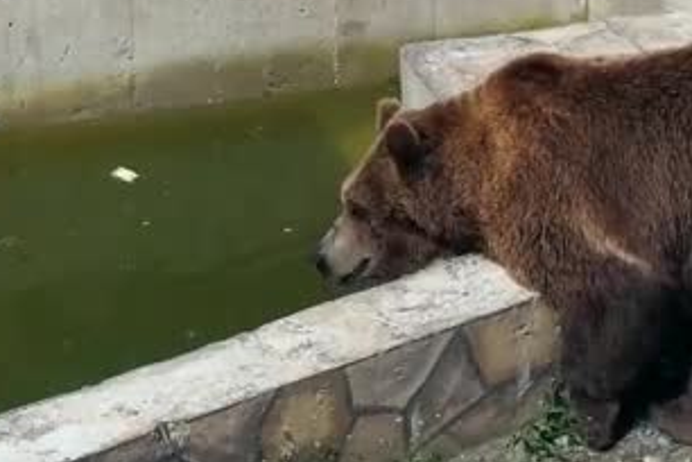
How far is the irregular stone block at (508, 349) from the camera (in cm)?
677.0
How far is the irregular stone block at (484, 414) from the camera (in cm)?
682.8
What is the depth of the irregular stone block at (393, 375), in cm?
653.1
